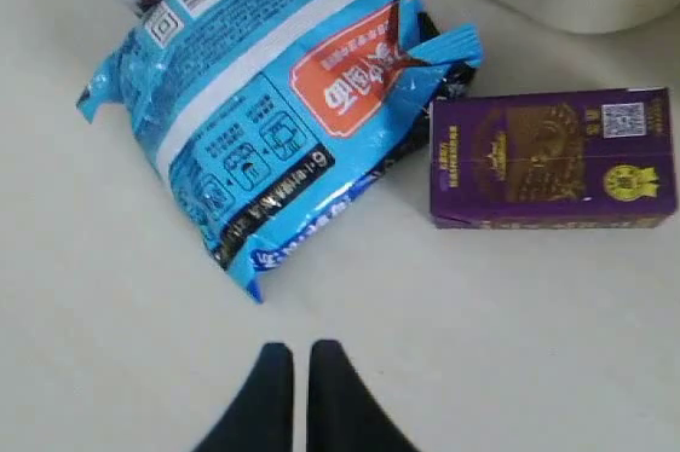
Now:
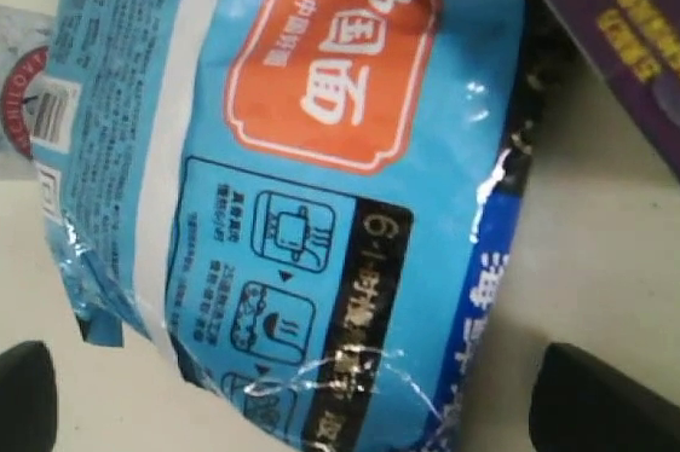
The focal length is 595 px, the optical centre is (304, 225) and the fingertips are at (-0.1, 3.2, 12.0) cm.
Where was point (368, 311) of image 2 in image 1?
[291, 188]
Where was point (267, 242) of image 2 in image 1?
[269, 132]
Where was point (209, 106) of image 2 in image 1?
[286, 60]
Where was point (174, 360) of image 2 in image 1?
[173, 153]
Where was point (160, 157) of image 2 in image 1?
[247, 62]
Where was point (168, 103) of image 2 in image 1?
[267, 42]
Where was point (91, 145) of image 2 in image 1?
[212, 27]
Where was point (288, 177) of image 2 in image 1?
[299, 113]
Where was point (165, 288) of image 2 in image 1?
[206, 119]
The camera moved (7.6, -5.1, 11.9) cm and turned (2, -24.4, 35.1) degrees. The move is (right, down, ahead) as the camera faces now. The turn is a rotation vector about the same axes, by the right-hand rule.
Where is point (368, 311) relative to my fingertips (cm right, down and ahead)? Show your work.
Same point in image 1: (291, 188)
Lens distortion: small
With the camera's turn undone = (291, 188) rotated by (-2, 24.4, -35.1) degrees = (526, 141)
Shift in y = 141 - 311 = -170 px
Pixels from centre = 141 - 225 = -84 px
Depth = (focal length · move down - pixels from centre · move ahead) / shift = (595 · (-5.1) - (-84) · 11.9) / (-170) = (-3034.5 - (-999.6)) / (-170) = -2034.9 / (-170) = 12.0 cm
Right of the camera = (x - centre x) · depth / focal length = (368 - 304) · 12.0 / 595 = 1.3 cm
Down from the camera = (y - centre y) · depth / focal length = (311 - 225) · 12.0 / 595 = 1.7 cm
Offset = (right, down, depth) - fingertips = (1.3, 1.7, 12.0) - (-0.1, 3.2, 12.0) = (1.4, -1.5, 0.0) cm
Would the fingertips close on that exact spot? maybe
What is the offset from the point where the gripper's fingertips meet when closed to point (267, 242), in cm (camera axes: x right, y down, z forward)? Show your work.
Same point in image 1: (269, 132)
Lens distortion: small
With the camera's turn undone = (269, 132) rotated by (-2, 24.4, -35.1) degrees = (470, 109)
Shift in x = 470 - 267 = 203 px
Pixels from centre = 470 - 304 = 166 px
Depth = (focal length · move right - pixels from centre · move ahead) / shift = (595 · 7.6 - 166 · 11.9) / 203 = (4522 - 1975.4) / 203 = 2546.6 / 203 = 12.5 cm
Right of the camera = (x - centre x) · depth / focal length = (267 - 304) · 12.5 / 595 = -0.8 cm
Down from the camera = (y - centre y) · depth / focal length = (242 - 225) · 12.5 / 595 = 0.4 cm
Offset = (right, down, depth) - fingertips = (-0.8, 0.4, 12.5) - (-0.1, 3.2, 12.0) = (-0.7, -2.8, 0.5) cm
Would the fingertips close on that exact spot? no
